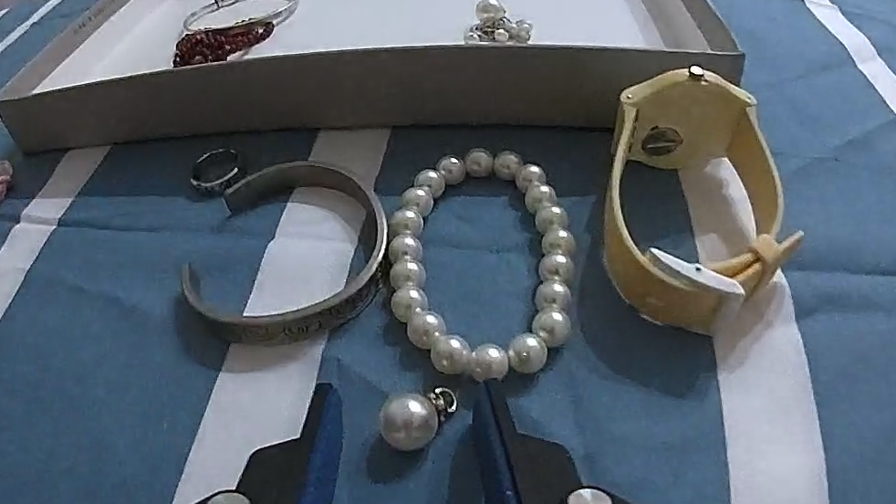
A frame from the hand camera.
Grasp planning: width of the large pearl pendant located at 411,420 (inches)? 0.6 in, roughly.
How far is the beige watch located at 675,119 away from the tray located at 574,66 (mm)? 37 mm or so.
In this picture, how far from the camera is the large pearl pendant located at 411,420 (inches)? The camera is 4.7 in from the large pearl pendant located at 411,420.
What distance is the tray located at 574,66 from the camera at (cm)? I'd estimate 17.0 cm.
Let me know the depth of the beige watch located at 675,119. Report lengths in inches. 6.2 in or so.
